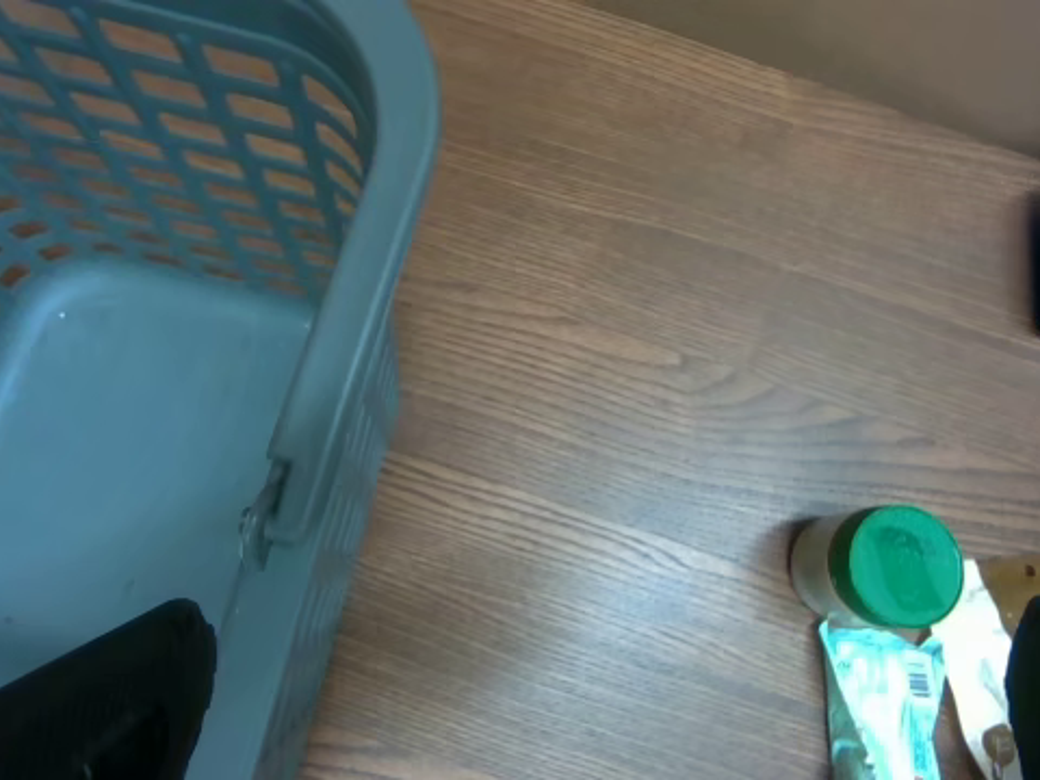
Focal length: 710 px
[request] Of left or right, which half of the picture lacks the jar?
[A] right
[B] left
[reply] B
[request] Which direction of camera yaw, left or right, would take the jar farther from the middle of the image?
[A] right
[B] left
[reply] B
